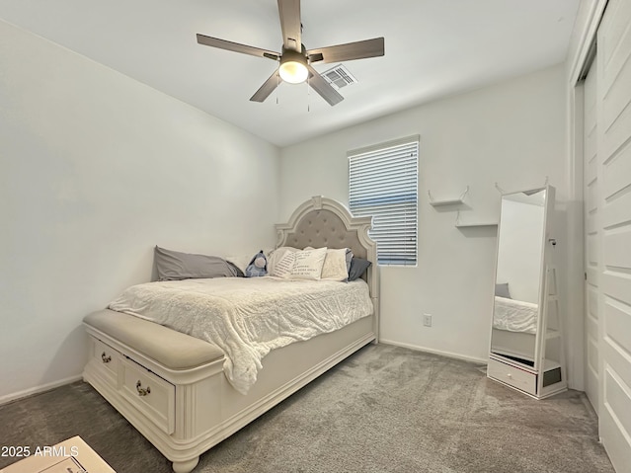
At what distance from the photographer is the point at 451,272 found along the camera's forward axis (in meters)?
2.69

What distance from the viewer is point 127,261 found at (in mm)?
2478

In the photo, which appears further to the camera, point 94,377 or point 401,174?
point 401,174

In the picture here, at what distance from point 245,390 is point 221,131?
2.85 metres

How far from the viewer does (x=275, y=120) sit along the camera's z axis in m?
3.29

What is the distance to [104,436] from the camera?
1.52 m

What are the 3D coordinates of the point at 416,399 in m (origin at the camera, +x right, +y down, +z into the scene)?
(0.69, 1.11, 1.91)

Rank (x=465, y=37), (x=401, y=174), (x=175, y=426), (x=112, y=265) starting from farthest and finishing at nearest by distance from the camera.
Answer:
(x=401, y=174)
(x=112, y=265)
(x=465, y=37)
(x=175, y=426)

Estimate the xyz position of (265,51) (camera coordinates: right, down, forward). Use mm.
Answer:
(-310, -1140, 1734)

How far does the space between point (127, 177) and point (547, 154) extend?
11.7ft

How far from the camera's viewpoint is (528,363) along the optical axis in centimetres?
202

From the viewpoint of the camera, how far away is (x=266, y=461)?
135cm

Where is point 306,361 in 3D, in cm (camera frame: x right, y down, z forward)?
(-7, 93, 208)

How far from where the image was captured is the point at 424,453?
140cm

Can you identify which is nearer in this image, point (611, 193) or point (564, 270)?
point (611, 193)

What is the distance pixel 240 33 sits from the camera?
198cm

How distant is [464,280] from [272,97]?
2.56 meters

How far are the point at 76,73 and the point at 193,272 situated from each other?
184 centimetres

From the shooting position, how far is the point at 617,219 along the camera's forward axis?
1.26 m

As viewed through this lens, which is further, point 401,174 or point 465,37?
point 401,174

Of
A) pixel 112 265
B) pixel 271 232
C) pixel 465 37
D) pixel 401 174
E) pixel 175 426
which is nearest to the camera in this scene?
pixel 175 426

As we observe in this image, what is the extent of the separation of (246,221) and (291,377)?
215 centimetres

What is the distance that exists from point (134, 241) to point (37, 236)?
64cm
